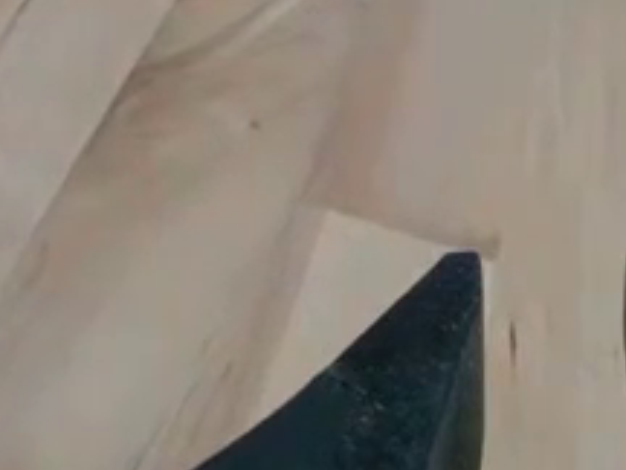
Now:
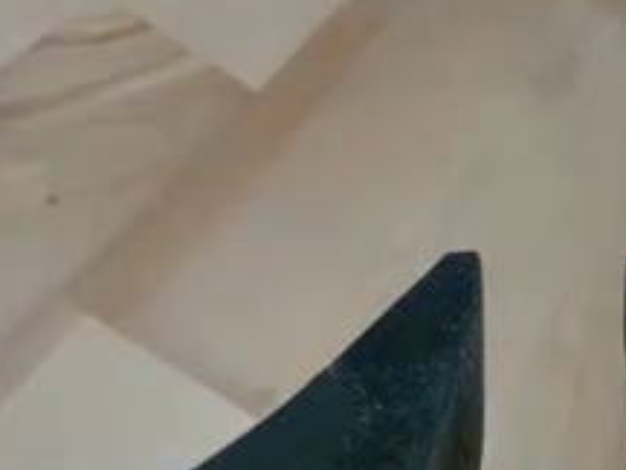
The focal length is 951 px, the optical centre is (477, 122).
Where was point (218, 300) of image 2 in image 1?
[420, 175]
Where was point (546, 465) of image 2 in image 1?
out of view
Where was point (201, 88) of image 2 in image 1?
[326, 5]
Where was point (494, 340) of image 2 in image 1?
out of view
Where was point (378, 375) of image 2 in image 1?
on the gripper
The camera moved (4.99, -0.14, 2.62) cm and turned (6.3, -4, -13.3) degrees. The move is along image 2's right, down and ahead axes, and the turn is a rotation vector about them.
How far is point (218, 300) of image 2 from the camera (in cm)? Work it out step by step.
Match in image 1: (420, 175)
Lens distortion: small
With the camera's turn undone = (420, 175) rotated by (-6.3, 4, 13.3) degrees = (463, 273)
Disparity in x = 463 - 218 = 245 px
Pixels from centre = 463 - 477 = -14 px
Depth = (focal length * move right - pixels from centre * move ahead) / disparity = (951 * 4.99 - (-14) * 2.62) / 245 = (4745.49 - (-36.68)) / 245 = 4782.17 / 245 = 19.5 cm
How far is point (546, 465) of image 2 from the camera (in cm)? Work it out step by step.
Match in image 1: out of view, so can't triangulate
Estimated depth: about 20.5 cm
